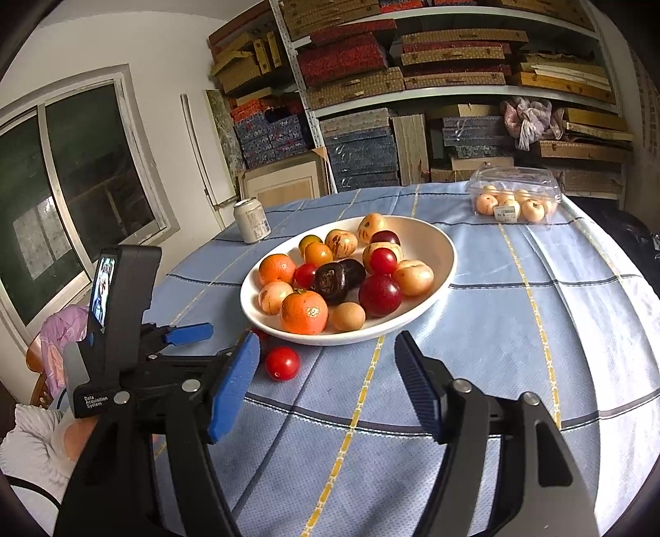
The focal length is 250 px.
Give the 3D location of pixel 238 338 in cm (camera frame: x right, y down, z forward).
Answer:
(-10.3, 7.8, 27.8)

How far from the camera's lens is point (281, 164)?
141.7cm

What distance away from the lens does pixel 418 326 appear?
224 mm

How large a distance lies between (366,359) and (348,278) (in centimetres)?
9.6

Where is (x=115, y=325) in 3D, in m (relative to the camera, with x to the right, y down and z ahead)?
(-0.121, 0.031, 0.106)

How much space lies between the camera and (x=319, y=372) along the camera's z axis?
21.1 centimetres

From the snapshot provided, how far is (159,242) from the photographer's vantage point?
1.19m

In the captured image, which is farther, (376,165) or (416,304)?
(376,165)

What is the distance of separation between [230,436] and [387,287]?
0.628ft

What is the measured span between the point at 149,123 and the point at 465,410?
5.526 ft

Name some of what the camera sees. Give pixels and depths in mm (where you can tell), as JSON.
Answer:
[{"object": "clear plastic fruit box", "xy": [514, 196]}, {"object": "pale can", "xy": [252, 220], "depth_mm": 509}, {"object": "blue checked tablecloth", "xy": [516, 331], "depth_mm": 178}]

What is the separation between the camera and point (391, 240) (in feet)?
1.00

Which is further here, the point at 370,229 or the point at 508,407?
the point at 370,229

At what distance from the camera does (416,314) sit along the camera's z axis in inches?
7.55

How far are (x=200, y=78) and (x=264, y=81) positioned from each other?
471 mm

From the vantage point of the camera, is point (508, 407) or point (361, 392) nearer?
point (508, 407)

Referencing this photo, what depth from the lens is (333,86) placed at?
1.08 metres

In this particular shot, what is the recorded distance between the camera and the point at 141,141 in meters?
1.03
